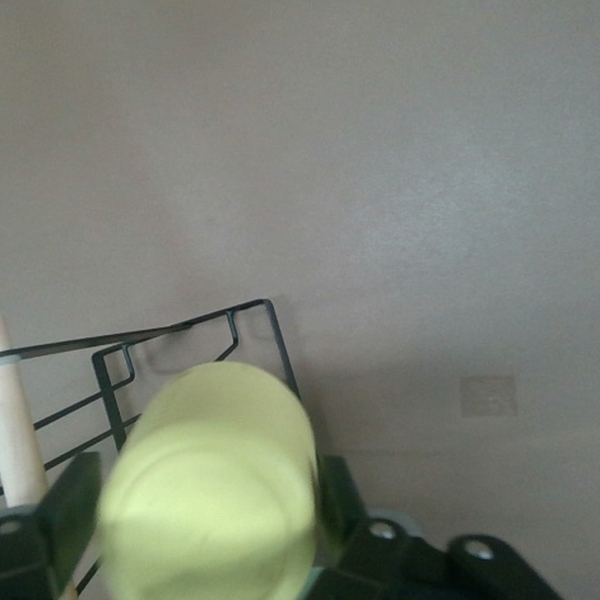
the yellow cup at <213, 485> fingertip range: 0.041 m
